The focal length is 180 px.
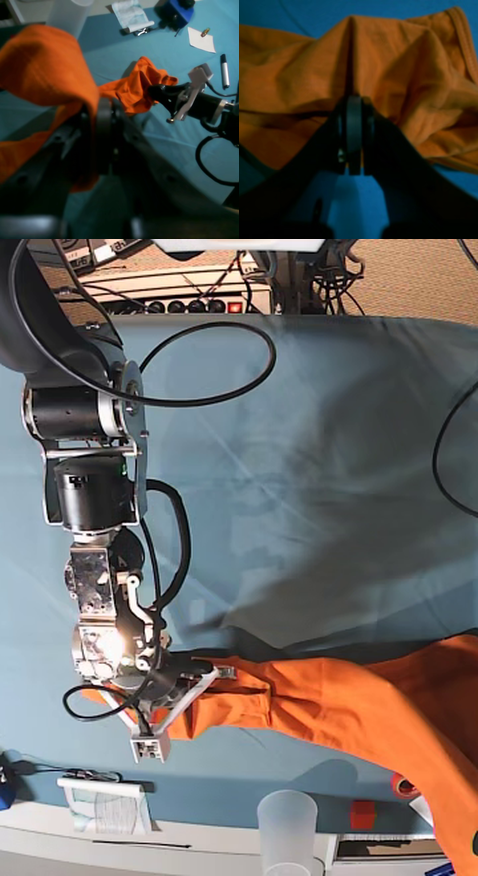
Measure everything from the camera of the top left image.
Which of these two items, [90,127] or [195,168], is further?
[195,168]

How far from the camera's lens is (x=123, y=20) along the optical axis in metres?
0.54

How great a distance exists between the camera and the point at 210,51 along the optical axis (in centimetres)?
71.2

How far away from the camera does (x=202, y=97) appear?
0.39m

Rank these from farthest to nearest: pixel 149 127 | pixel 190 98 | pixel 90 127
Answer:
pixel 149 127
pixel 190 98
pixel 90 127

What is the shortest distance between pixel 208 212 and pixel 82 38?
48.4 centimetres

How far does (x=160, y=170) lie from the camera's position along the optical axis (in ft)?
0.22

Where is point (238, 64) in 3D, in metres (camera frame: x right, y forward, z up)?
(0.477, 0.783, 0.224)

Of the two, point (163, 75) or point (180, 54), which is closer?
point (163, 75)

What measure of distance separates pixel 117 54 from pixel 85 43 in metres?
0.09

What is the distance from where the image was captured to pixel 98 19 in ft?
1.63

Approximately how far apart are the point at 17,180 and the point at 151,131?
1.491 feet

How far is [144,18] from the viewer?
581 mm

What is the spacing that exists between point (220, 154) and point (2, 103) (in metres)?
0.64

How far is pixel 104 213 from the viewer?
1.259 ft

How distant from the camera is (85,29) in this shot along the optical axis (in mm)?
467

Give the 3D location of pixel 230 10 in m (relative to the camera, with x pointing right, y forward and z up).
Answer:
(0.488, 0.853, 0.485)

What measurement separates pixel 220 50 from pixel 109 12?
475 millimetres

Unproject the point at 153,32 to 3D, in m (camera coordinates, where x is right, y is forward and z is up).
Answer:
(0.105, 0.587, 0.277)

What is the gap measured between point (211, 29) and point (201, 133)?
441mm

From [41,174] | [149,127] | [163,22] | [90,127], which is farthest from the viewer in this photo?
[163,22]

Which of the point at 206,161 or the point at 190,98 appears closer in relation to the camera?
the point at 190,98

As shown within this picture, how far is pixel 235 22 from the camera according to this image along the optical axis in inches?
33.50
